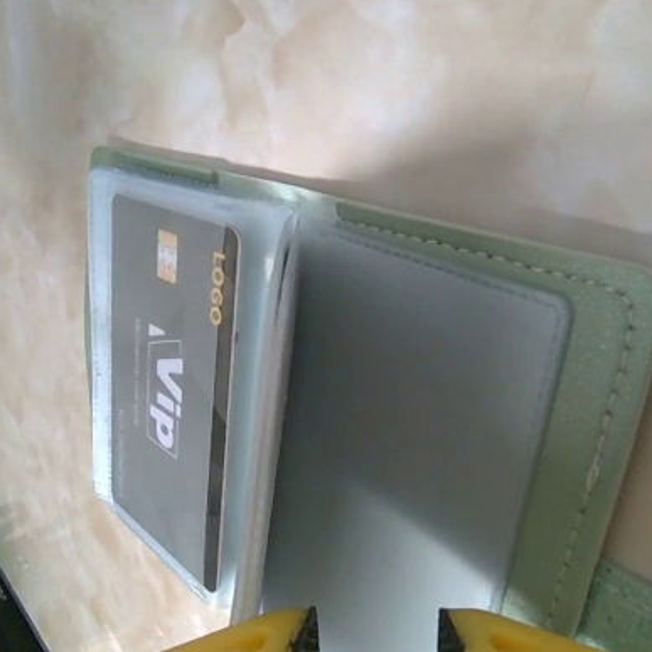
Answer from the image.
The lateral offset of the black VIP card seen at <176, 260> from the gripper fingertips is 2 inches left.
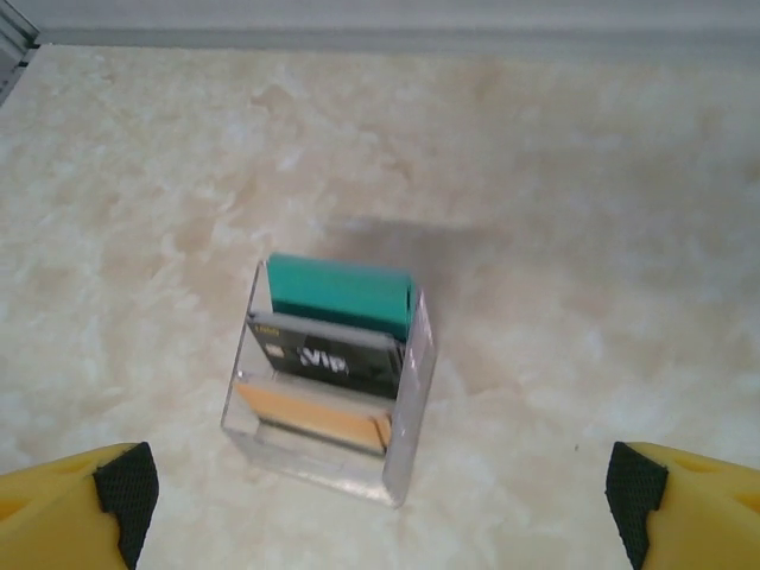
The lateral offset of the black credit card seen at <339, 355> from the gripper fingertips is 1 inch left.
